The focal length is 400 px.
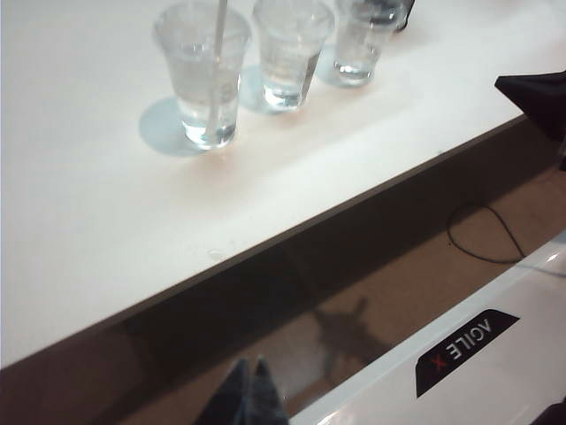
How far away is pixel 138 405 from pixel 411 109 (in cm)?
94.0

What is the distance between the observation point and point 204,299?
3.807ft

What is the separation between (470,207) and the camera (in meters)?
1.47

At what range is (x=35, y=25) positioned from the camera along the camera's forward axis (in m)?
0.58

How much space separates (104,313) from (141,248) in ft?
0.24

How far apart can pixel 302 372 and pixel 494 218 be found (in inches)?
35.30

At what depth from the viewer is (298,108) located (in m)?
0.56

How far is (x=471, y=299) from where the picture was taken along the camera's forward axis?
44.7 cm

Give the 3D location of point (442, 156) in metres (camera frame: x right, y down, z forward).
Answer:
(0.211, -0.079, 0.559)

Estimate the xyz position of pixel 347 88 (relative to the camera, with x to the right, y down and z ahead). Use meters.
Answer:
(0.084, -0.187, 0.599)

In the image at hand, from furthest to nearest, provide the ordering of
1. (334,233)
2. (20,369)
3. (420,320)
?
(334,233)
(420,320)
(20,369)

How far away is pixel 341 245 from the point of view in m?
1.32

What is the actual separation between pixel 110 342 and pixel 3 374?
0.78m

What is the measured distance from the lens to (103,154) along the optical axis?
48.1cm

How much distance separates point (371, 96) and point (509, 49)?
1.015 feet

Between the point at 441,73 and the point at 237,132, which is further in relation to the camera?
the point at 441,73

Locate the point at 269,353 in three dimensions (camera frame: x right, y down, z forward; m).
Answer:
(-0.059, 0.388, 1.113)

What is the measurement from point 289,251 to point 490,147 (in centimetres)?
98.3

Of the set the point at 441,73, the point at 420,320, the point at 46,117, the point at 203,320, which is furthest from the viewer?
the point at 420,320

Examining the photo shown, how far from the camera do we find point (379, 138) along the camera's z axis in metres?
0.55

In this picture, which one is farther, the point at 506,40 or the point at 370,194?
the point at 506,40

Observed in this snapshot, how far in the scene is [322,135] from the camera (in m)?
0.54

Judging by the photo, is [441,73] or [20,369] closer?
[20,369]
